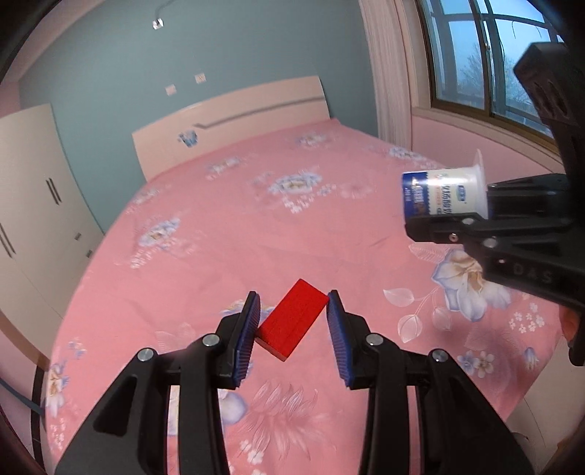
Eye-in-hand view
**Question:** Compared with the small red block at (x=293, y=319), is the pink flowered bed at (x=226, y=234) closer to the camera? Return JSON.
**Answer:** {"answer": false}

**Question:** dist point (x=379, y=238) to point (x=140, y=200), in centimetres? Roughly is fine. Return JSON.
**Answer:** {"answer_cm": 150}

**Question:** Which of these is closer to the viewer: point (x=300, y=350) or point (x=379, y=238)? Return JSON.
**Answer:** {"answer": "point (x=300, y=350)"}

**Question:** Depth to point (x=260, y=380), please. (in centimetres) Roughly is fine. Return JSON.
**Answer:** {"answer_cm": 32}

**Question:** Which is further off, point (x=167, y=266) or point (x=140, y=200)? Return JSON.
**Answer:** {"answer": "point (x=140, y=200)"}

